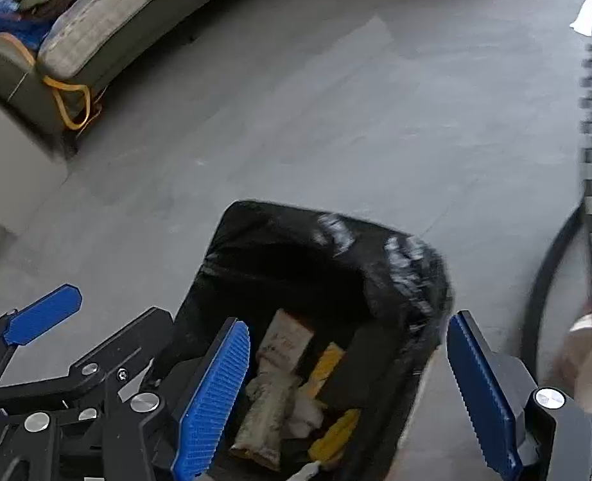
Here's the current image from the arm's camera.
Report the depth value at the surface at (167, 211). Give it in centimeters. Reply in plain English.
The depth of the surface at (167, 211) is 98.6 cm.
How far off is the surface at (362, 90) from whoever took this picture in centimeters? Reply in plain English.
The camera's distance to the surface at (362, 90) comes out to 91.8 cm.
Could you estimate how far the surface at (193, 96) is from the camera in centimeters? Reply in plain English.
The image puts the surface at (193, 96) at a depth of 121.2 cm.
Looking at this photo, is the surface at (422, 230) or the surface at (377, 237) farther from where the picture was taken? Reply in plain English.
Of the surface at (422, 230) and the surface at (377, 237), the one with the larger depth is the surface at (422, 230).
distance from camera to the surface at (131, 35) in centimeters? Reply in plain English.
The surface at (131, 35) is at a depth of 124.4 cm.
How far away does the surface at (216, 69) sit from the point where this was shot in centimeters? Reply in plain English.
The depth of the surface at (216, 69) is 124.3 cm.
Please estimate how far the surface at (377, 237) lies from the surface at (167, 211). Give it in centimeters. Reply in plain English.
Taking depth into account, the surface at (377, 237) and the surface at (167, 211) are 69.5 cm apart.
